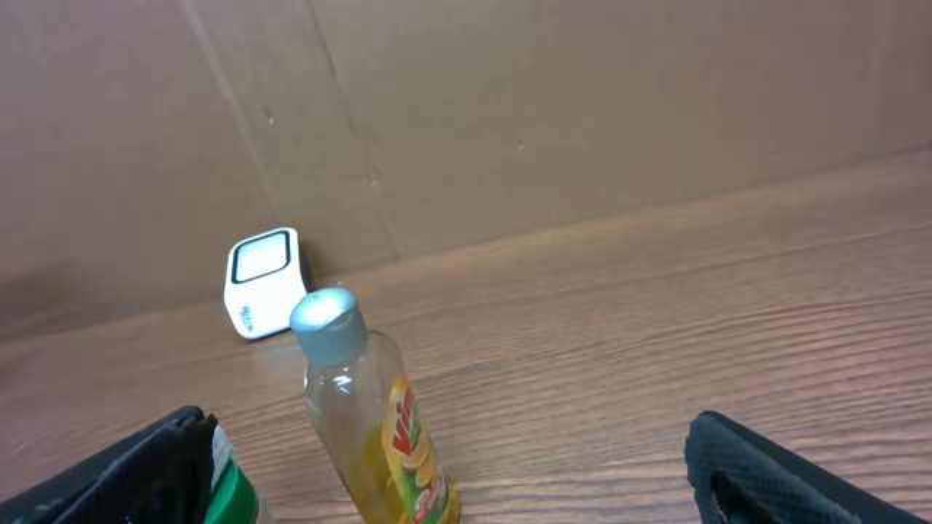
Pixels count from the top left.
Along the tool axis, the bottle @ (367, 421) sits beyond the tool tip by 97 millimeters.
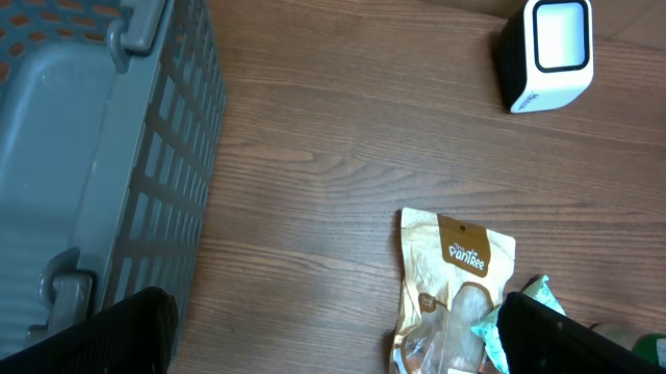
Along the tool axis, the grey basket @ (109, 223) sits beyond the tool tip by 36 millimeters.
